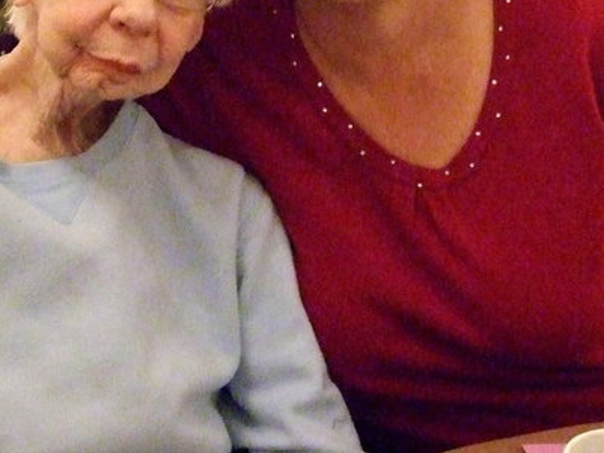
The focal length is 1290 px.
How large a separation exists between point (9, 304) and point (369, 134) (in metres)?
0.46

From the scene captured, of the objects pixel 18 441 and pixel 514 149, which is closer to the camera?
pixel 18 441

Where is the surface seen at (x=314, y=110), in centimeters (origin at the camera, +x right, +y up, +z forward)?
(1, 13, 148)

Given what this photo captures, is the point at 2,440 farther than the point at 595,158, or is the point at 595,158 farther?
the point at 595,158

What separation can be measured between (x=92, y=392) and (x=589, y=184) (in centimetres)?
60

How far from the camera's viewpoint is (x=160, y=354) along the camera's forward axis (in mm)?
1290

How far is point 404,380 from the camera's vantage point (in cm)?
146

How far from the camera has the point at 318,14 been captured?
4.94 feet

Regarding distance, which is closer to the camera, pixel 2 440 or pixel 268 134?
pixel 2 440

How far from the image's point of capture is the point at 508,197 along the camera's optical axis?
1446 millimetres

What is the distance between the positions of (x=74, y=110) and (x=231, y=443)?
39 cm

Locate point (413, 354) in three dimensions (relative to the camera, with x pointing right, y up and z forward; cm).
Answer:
(12, -14, 144)

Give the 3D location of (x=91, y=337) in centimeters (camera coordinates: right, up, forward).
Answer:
(-21, -11, 126)

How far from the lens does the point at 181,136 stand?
4.96 ft

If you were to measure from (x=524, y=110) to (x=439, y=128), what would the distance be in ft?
0.32

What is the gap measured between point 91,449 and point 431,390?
42cm

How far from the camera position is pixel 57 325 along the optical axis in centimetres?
125

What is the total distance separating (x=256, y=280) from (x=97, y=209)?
0.62 feet

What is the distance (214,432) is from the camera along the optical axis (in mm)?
1341

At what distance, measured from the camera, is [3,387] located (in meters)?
1.23

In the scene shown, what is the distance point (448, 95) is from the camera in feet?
4.87
